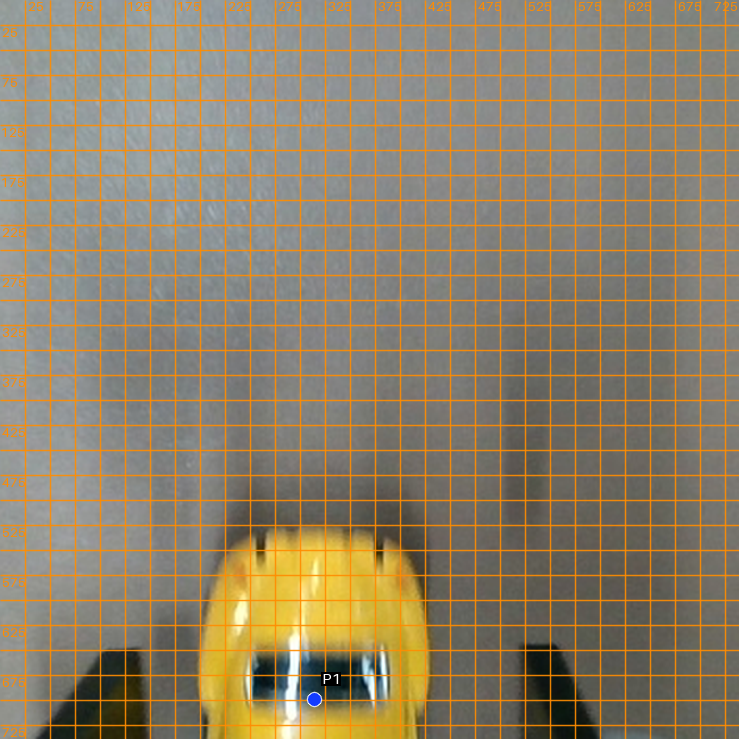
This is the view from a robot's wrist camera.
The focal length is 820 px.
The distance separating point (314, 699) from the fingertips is 0.026 meters.
